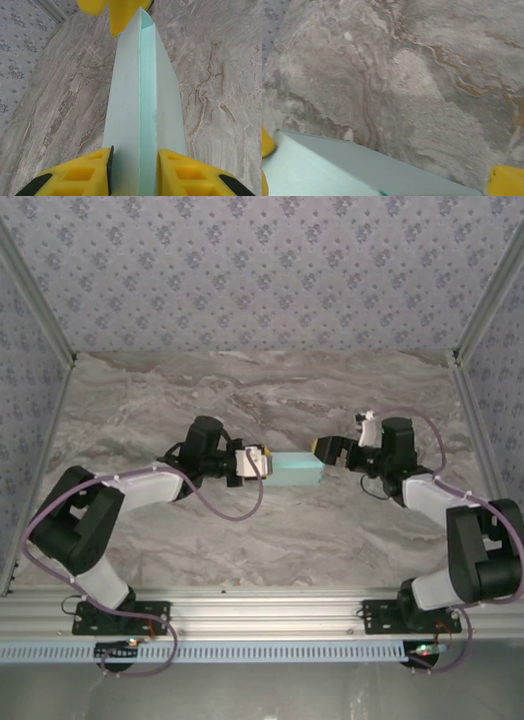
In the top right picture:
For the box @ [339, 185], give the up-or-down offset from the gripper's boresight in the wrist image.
0.7 inches down
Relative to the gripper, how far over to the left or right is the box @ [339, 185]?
0.7 inches left
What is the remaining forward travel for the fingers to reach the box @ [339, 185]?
0.5 inches
